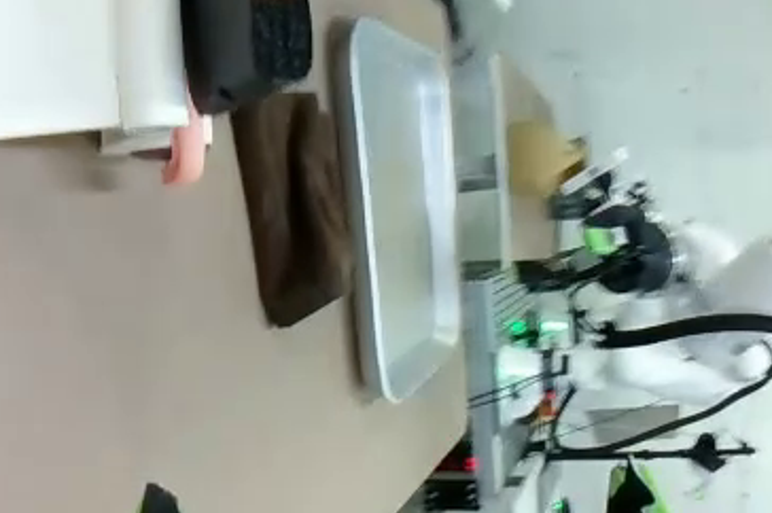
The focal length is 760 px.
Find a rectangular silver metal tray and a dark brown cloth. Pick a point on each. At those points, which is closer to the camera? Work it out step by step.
Rectangular silver metal tray: pixel (393, 109), depth ≈ 81.6 cm
Dark brown cloth: pixel (285, 134), depth ≈ 55.3 cm
Comparison: 55.3 < 81.6
Closer to the camera: dark brown cloth
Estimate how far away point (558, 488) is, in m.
3.032
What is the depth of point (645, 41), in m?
3.855
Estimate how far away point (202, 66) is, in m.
0.272
